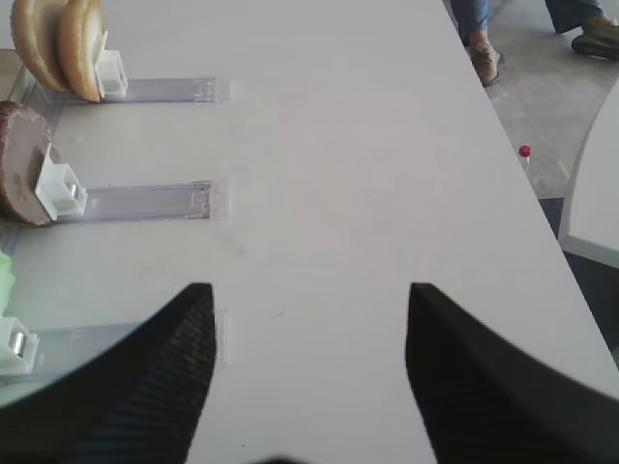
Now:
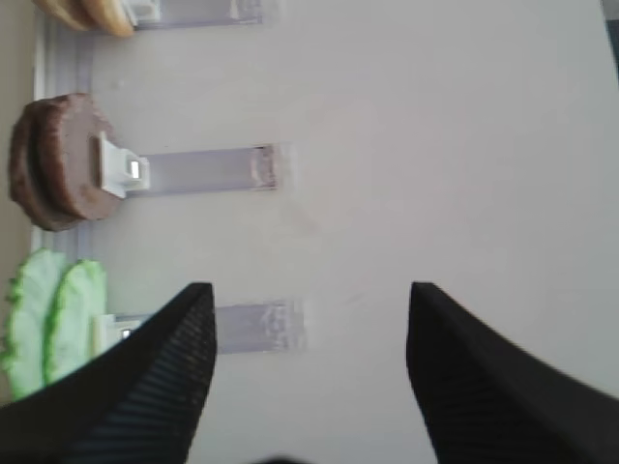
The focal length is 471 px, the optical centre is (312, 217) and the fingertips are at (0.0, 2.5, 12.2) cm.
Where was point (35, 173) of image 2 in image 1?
out of view
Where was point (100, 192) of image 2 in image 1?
[32, 196]
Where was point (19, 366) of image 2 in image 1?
out of view
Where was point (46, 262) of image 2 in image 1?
out of view
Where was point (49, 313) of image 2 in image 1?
out of view
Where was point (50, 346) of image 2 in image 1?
out of view
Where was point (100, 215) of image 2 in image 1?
[26, 213]
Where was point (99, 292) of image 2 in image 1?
[1, 291]
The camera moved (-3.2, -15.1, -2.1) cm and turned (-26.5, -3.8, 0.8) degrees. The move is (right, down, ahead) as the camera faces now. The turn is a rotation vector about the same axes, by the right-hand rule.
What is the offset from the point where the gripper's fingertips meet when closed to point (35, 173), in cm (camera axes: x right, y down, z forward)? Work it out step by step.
Same point in image 1: out of view, so can't triangulate
Depth by eye ≈ 29.4 cm
Right of the camera ≈ -17.1 cm
Down from the camera ≈ -2.7 cm
From the fingertips = (right, down, depth) - fingertips = (-17.1, -2.7, 29.4) - (0.0, 2.5, 12.2) = (-17.1, -5.2, 17.2) cm
Would the fingertips close on that exact spot? no
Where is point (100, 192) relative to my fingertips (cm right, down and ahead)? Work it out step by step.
Same point in image 1: (32, 196)
Lens distortion: small
With the camera's turn undone = (32, 196) rotated by (26.5, 3.8, -0.8) degrees = (37, -34)
Shift in y = -34 - 192 = -226 px
Pixels from centre = -34 - 217 = -251 px
Depth = (focal length · move down - pixels from centre · move ahead) / shift = (471 · (-15.1) - (-251) · (-2.1)) / (-226) = (-7112.1 - 527.1) / (-226) = -7639.2 / (-226) = 33.8 cm
Right of the camera = (x - centre x) · depth / focal length = (100 - 312) · 33.8 / 471 = -15.2 cm
Down from the camera = (y - centre y) · depth / focal length = (192 - 217) · 33.8 / 471 = -1.8 cm
From the fingertips = (right, down, depth) - fingertips = (-15.2, -1.8, 33.8) - (0.0, 2.5, 12.2) = (-15.2, -4.3, 21.6) cm
Would the fingertips close on that exact spot? no
